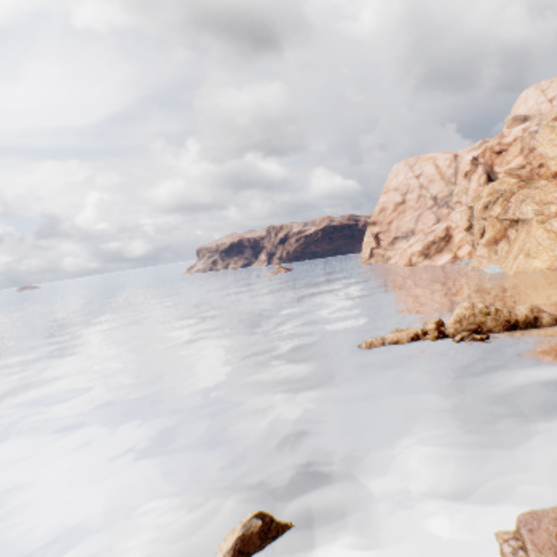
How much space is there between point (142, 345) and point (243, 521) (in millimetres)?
47803

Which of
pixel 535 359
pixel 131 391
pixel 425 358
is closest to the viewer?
pixel 535 359

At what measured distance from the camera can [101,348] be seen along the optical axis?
68110 millimetres

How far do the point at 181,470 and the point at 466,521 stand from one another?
14.3 meters

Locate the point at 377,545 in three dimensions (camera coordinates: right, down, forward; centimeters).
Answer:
(344, 875, 1800)

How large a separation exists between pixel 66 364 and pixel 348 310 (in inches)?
1315

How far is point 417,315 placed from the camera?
55.1 meters

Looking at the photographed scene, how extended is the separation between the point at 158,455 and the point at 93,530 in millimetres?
6767

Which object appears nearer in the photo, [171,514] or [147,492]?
[171,514]

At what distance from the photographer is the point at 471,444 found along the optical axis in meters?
23.7

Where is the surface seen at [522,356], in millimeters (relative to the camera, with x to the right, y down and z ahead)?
(17024, 5255, 34699)

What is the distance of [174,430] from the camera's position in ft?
109

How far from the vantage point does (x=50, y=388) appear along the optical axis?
50.2 metres

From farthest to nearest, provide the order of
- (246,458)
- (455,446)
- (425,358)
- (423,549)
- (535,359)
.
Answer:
1. (425,358)
2. (535,359)
3. (246,458)
4. (455,446)
5. (423,549)

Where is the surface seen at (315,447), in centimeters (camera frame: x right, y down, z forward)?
(203, 827, 2668)

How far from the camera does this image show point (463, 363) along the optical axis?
117ft

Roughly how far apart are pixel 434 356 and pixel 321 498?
1982 centimetres

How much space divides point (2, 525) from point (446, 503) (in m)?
19.1

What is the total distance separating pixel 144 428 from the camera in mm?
34409

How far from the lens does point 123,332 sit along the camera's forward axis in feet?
260

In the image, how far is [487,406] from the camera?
27665 millimetres

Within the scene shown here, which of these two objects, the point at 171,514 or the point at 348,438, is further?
the point at 348,438

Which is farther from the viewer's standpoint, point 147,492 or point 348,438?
point 348,438
